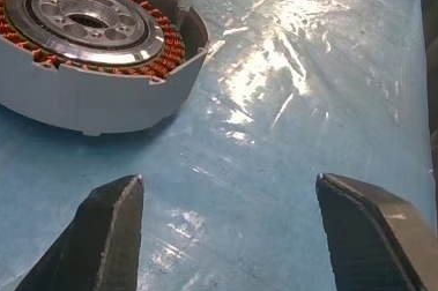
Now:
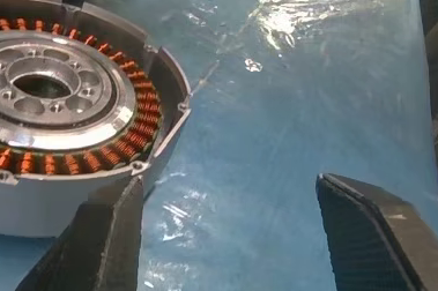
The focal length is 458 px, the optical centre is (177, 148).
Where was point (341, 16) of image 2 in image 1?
[343, 10]
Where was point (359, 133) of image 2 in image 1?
[356, 111]
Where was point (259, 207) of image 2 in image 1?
[259, 164]
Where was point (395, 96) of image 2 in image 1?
[392, 83]
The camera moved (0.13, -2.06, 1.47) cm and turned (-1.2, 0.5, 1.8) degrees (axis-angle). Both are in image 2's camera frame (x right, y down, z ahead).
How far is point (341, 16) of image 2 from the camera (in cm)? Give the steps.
Same point in image 1: (343, 10)
Lens distortion: small
Corrected for the turn = (343, 10) rotated by (1.2, -0.5, -1.8) degrees = (335, -5)
Parallax in y = -5 - 16 = -21 px
Pixels from centre = -5 - 148 = -153 px
Depth = (focal length * move down - pixels from centre * move ahead) / parallax = (458 * (-2.06) - (-153) * 1.47) / (-21) = (-943.48 - (-224.91)) / (-21) = -718.57 / (-21) = 34.2 cm
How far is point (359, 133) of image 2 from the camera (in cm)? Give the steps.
Same point in image 1: (356, 111)
Lens distortion: small
Corrected for the turn = (356, 111) rotated by (1.2, -0.5, -1.8) degrees = (350, 96)
Parallax in y = 96 - 133 = -37 px
Pixels from centre = 96 - 148 = -52 px
Depth = (focal length * move down - pixels from centre * move ahead) / parallax = (458 * (-2.06) - (-52) * 1.47) / (-37) = (-943.48 - (-76.44)) / (-37) = -867.04 / (-37) = 23.4 cm
